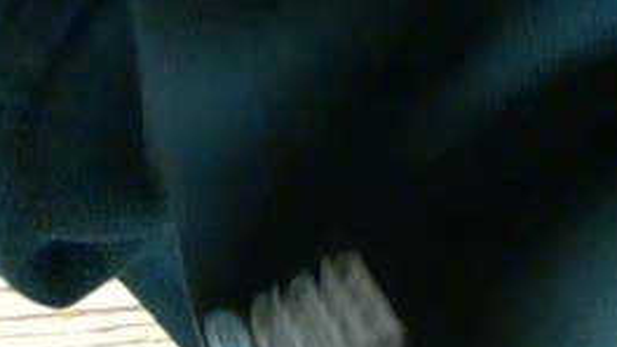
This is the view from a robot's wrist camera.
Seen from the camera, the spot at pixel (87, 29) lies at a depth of 134 mm.
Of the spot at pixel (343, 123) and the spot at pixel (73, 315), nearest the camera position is the spot at pixel (343, 123).
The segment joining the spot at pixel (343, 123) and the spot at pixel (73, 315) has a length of 97 mm.
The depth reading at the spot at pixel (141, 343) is 192 mm.
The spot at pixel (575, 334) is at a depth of 121 mm.
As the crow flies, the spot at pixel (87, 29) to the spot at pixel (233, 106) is 29 mm.
